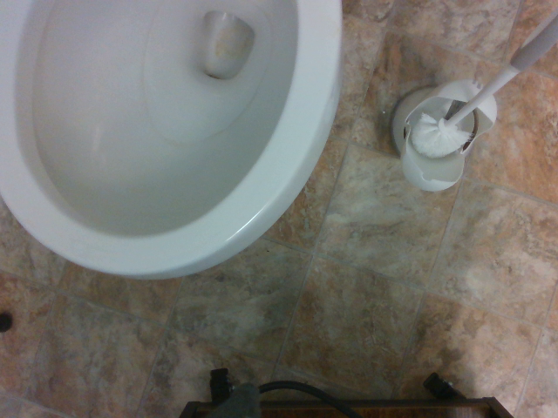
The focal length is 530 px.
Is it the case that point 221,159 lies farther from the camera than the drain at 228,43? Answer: no
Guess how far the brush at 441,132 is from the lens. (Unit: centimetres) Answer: about 78.8 centimetres
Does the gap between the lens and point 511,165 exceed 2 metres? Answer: no
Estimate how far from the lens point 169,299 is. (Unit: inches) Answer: about 35.6 inches
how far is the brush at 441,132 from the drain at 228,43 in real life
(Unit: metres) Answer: about 0.348 metres
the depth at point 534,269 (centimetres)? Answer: about 87.9 centimetres
